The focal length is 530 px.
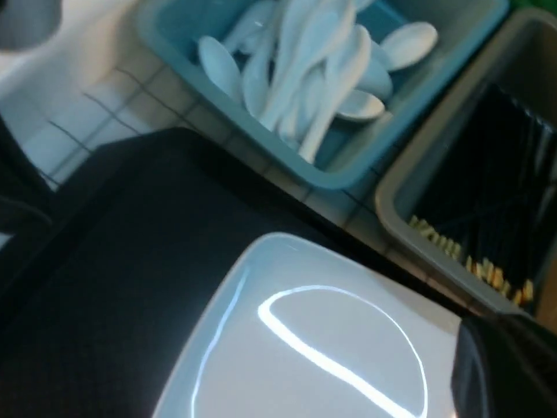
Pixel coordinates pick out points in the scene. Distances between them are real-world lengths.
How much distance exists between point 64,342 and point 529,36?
0.516 m

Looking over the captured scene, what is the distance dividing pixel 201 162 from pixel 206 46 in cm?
10.6

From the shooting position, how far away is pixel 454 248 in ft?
1.645

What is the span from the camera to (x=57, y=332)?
0.424 m

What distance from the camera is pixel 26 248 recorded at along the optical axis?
1.361ft

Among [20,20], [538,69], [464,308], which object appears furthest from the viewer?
[538,69]

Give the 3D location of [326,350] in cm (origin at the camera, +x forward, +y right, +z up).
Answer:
(44.9, 4.2, -12.2)

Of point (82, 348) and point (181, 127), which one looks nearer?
point (82, 348)

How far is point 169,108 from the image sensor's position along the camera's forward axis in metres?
0.504

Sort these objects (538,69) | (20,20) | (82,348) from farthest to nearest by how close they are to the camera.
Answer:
(538,69)
(82,348)
(20,20)

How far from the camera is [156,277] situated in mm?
449

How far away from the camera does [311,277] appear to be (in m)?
0.465

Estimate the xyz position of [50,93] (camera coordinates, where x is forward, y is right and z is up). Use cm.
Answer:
(45.8, -19.2, 9.8)

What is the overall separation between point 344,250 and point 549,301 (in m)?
0.201

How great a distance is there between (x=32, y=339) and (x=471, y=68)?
1.435 ft

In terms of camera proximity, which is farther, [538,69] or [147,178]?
[538,69]

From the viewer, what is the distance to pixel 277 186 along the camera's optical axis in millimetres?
499

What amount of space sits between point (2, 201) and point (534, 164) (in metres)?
0.514

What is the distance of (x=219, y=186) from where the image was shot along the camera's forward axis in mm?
485

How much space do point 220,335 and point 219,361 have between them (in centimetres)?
2.0

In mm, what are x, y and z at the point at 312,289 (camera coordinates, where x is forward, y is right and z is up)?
(464, 30, -72)

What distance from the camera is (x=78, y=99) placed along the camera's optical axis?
1.614 feet

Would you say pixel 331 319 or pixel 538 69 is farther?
pixel 538 69
